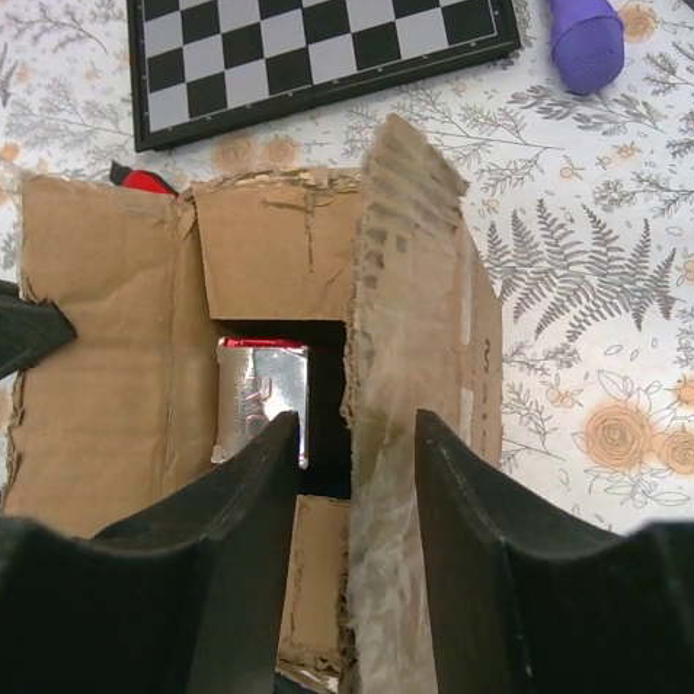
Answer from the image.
How far ahead of the fingertips, along the gripper's axis, is the box located at (x=156, y=275)? In millimetres, please. No need to be exact. Return JSON. Answer: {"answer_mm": 70}
Is the box located at (x=156, y=275) to your left, gripper-wise? Return JSON. Answer: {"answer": true}
